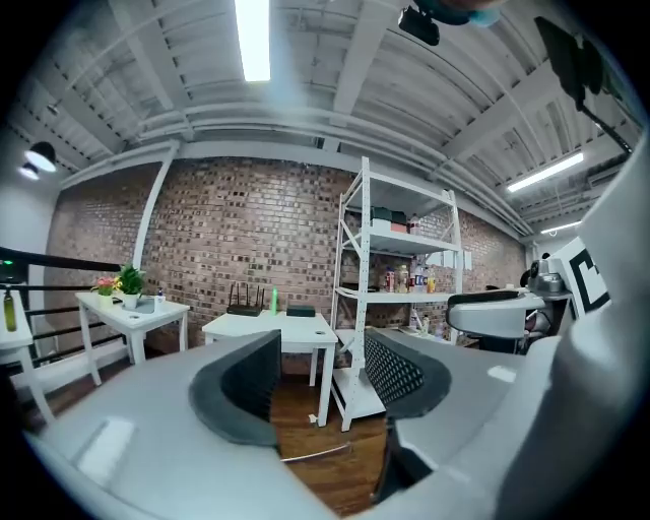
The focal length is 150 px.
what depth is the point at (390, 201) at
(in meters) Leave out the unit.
1.33
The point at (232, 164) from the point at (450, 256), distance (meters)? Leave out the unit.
3.09
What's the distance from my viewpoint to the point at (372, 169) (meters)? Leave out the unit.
1.78
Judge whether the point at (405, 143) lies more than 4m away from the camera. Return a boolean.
false
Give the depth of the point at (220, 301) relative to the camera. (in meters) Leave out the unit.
1.26
